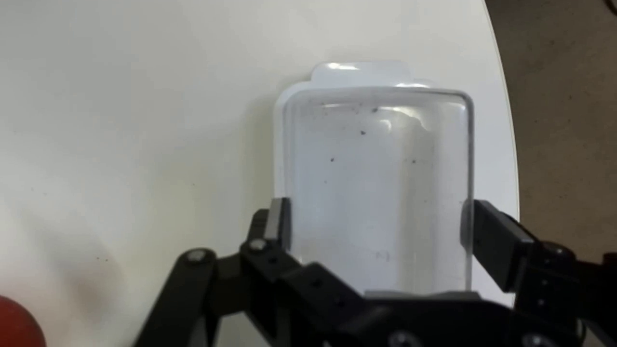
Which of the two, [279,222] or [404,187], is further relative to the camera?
[404,187]

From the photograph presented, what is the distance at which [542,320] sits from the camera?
0.262ft

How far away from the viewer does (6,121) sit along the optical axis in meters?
0.24

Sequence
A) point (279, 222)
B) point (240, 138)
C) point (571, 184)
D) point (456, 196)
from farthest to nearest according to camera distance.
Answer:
1. point (571, 184)
2. point (240, 138)
3. point (456, 196)
4. point (279, 222)

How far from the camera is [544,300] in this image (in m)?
0.09

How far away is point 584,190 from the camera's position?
100.4cm

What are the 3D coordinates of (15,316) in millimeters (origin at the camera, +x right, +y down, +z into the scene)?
(-198, 96, 239)

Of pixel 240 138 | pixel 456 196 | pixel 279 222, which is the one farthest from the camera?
pixel 240 138

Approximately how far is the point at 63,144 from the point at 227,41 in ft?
0.43

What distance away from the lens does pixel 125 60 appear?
23.3cm

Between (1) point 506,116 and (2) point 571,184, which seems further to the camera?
(2) point 571,184

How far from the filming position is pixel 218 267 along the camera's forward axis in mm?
108

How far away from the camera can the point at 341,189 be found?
8.70 inches

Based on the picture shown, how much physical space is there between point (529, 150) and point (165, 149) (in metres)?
1.05

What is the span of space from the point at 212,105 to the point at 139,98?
50 mm

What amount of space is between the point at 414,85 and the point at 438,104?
1.9 centimetres

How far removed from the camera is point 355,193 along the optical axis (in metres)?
0.22

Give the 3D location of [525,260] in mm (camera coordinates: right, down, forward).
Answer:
(68, 27, 111)

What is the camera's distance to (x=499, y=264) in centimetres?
13.4

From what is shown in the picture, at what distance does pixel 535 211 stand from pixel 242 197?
3.445ft

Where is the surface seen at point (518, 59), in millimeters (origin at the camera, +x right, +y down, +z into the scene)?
(577, -321, 980)

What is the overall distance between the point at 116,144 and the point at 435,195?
0.688ft

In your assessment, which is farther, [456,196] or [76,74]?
[76,74]
